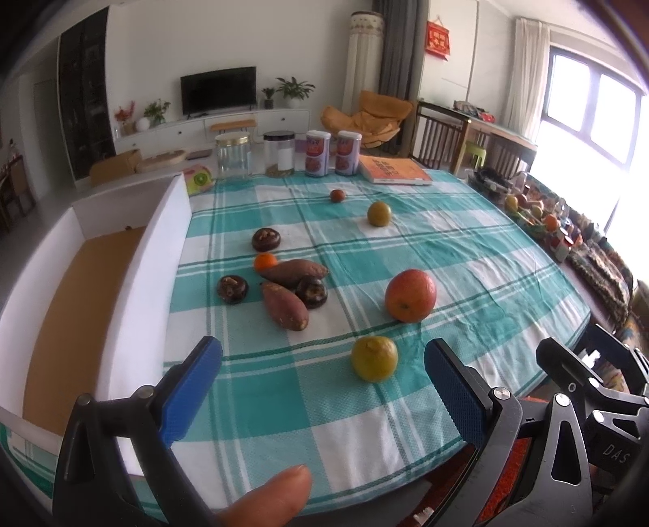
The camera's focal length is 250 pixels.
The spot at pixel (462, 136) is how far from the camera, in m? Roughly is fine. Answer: about 1.63 m
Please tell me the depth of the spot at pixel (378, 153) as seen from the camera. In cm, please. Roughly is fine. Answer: about 239 cm
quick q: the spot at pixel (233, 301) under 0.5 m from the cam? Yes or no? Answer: yes
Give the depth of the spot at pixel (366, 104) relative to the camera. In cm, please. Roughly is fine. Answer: about 214 cm
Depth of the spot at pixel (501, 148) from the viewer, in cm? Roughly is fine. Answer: about 237 cm
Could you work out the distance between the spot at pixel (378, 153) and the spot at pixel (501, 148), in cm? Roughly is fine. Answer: about 179 cm
